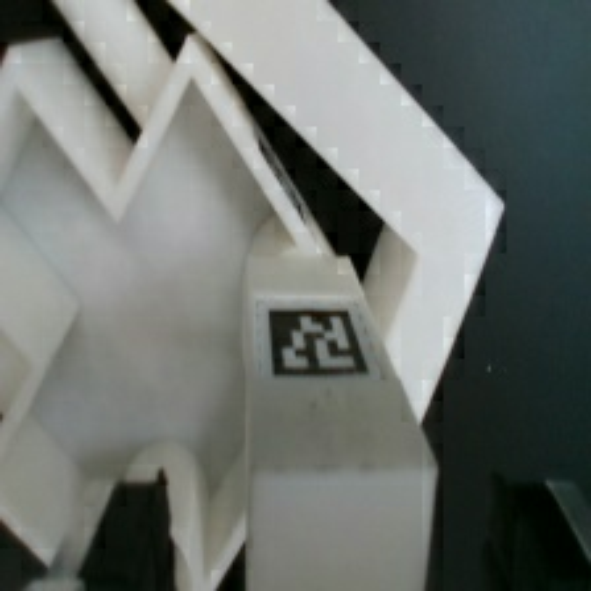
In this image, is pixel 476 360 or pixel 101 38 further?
pixel 476 360

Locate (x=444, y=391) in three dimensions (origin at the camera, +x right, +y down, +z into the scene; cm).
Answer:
(6.0, 2.4, 17.3)

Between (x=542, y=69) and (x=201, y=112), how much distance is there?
121 mm

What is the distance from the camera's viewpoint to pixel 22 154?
0.134 metres

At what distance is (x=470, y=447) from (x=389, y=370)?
0.367ft

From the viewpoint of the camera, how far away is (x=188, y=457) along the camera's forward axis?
15.9 cm

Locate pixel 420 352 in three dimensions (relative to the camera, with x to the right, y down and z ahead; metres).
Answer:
(0.039, 0.011, 0.134)

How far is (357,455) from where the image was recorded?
2.73 inches

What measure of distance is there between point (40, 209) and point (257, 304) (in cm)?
8.5

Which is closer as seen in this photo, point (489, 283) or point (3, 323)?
point (3, 323)

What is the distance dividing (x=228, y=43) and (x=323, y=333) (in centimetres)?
5.0

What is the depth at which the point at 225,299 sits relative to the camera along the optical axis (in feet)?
0.497

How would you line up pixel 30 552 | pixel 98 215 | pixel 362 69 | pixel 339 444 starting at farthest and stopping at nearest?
pixel 30 552, pixel 98 215, pixel 362 69, pixel 339 444

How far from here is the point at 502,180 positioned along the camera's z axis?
0.516ft

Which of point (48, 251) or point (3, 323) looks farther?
point (48, 251)

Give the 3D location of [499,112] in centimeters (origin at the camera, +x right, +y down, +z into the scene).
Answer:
(7.3, -3.6, 15.2)

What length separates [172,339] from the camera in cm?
15.2

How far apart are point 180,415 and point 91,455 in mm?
34

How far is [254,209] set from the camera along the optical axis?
14.6cm

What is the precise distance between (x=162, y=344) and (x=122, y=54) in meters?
0.059

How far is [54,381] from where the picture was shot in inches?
5.89

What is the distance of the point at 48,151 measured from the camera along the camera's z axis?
0.135m

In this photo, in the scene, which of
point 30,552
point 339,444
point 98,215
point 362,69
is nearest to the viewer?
point 339,444
